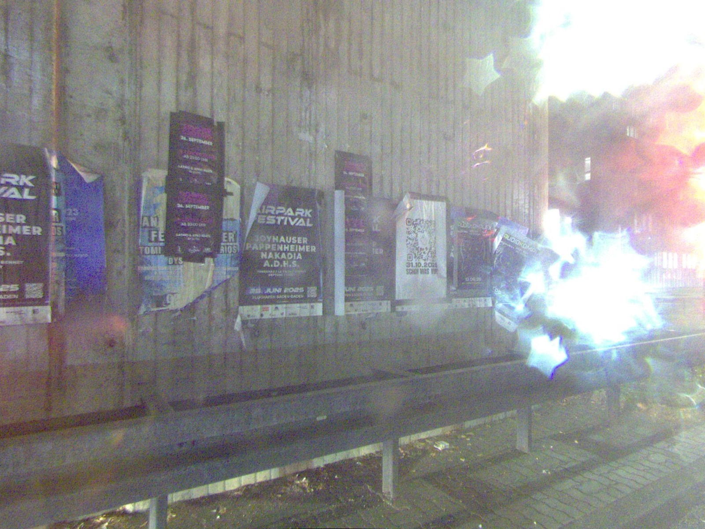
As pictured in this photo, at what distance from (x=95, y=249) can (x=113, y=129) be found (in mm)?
639

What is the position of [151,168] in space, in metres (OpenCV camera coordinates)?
(-1.13, -0.52, 2.40)

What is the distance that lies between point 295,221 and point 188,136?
32.6 inches

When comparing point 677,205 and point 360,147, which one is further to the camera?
point 677,205

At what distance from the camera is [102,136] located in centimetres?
227

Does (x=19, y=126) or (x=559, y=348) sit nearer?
(x=19, y=126)

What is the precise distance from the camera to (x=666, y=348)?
13.2ft

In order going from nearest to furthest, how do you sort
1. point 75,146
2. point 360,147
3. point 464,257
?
point 75,146, point 360,147, point 464,257

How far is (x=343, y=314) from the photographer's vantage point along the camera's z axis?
123 inches

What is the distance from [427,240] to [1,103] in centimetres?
281

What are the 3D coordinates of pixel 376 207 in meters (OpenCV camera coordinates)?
(0.18, -0.40, 3.25)

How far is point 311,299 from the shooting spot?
2.93 meters

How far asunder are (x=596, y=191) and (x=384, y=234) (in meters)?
47.3

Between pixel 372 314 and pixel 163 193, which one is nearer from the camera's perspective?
pixel 163 193

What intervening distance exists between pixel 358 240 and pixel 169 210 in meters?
1.33

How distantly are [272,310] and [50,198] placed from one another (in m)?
1.35

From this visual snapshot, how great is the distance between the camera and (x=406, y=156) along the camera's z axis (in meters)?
3.46

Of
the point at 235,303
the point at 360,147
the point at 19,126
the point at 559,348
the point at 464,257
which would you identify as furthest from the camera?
the point at 559,348

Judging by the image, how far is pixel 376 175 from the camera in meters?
3.28

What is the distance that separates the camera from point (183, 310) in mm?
2462

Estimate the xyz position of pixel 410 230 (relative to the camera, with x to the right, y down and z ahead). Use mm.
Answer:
(456, -260, 3465)

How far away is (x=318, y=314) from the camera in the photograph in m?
2.99

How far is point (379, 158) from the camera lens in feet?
10.8
